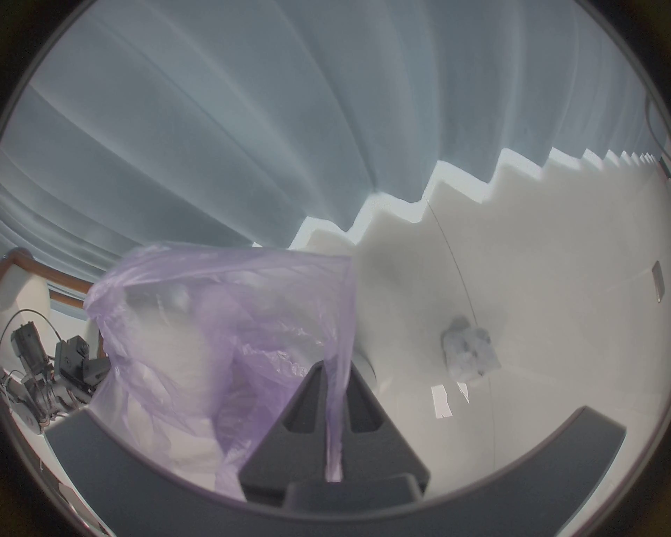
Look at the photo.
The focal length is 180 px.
the point at x=312, y=202 distance from viewpoint (mm): 358
the point at x=477, y=383 camera range (mm): 242
the point at x=291, y=243 depth (mm): 498
depth at the point at x=437, y=262 (mm): 343
the point at x=229, y=150 camera distance (mm): 267
the point at x=430, y=347 camera range (mm): 303
depth reading for the point at x=274, y=183 (mm): 369
the point at x=291, y=243 to the point at x=477, y=383 dist (mm): 540
